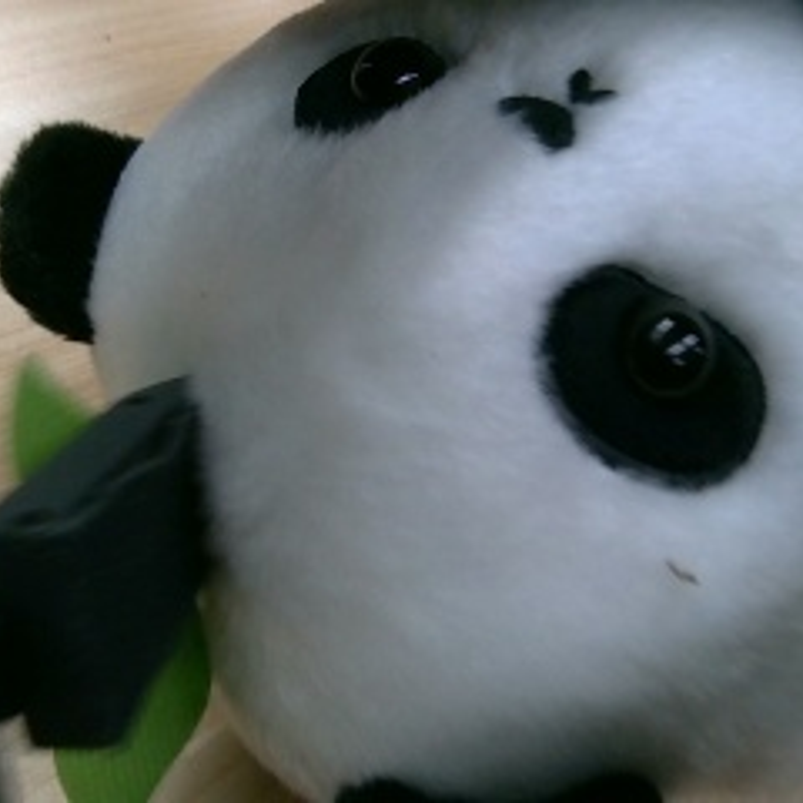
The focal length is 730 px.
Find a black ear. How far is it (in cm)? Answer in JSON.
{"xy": [71, 158], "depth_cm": 11.4}
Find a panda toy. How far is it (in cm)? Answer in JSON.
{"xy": [560, 259], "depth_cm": 7.2}
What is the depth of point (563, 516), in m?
0.074
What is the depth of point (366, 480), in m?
0.074
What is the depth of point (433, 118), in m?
0.081
